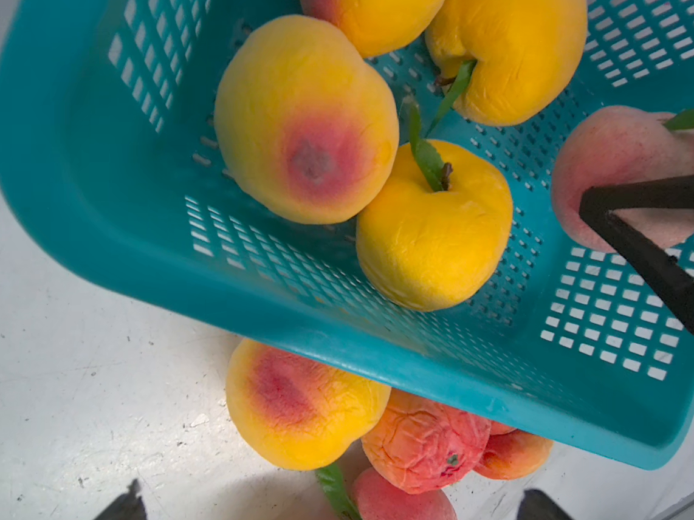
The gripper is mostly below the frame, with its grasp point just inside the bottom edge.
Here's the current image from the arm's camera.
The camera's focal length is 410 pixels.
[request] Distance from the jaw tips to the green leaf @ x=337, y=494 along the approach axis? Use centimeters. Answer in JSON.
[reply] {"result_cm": 10.3}
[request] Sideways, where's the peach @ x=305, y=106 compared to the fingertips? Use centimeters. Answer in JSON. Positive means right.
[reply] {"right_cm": -0.4}
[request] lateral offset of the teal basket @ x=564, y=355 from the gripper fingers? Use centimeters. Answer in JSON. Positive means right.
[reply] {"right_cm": 17.3}
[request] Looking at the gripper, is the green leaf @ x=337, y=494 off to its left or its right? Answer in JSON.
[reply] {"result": "right"}
